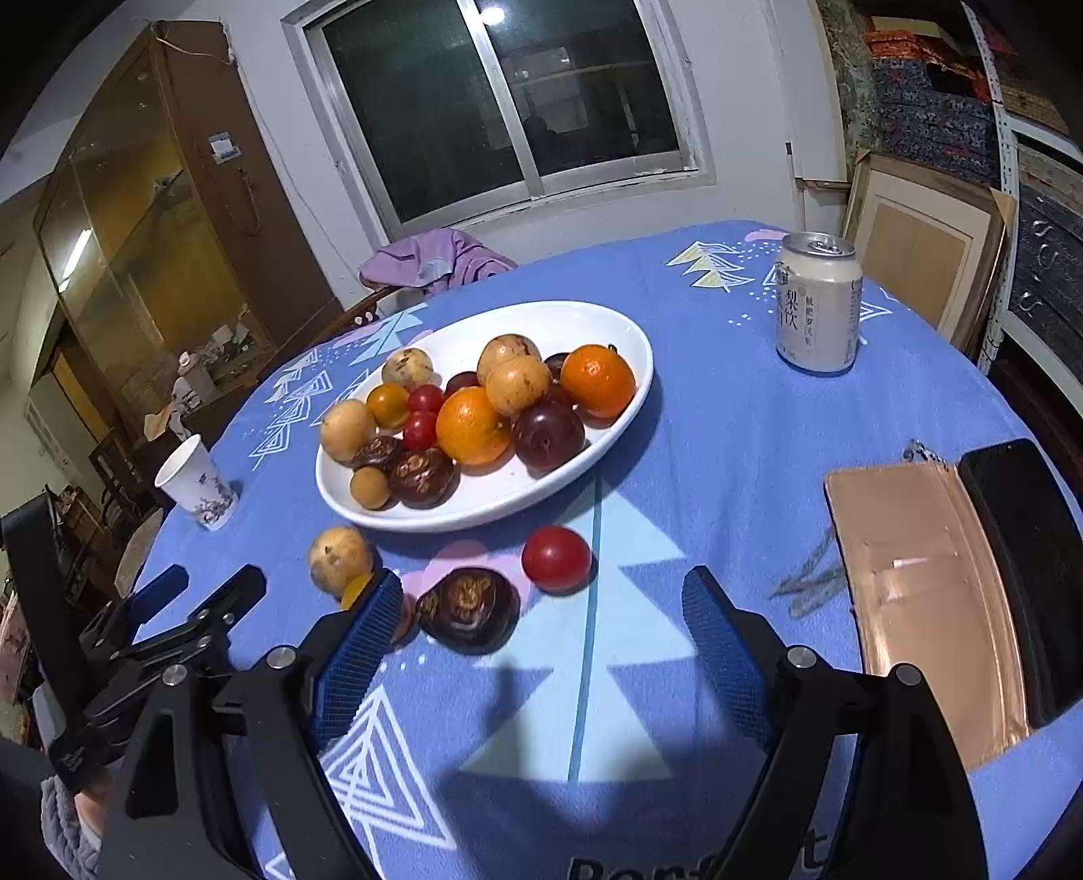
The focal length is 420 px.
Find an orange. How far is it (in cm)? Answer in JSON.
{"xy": [472, 432], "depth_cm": 23.9}
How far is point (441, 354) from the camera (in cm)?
38.2
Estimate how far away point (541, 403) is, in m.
0.226
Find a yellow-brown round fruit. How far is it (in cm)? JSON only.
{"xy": [340, 554], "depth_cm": 21.4}
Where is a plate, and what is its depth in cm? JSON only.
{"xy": [554, 325], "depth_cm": 35.2}
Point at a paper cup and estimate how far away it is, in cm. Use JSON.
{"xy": [189, 478], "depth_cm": 29.5}
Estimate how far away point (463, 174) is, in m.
1.182
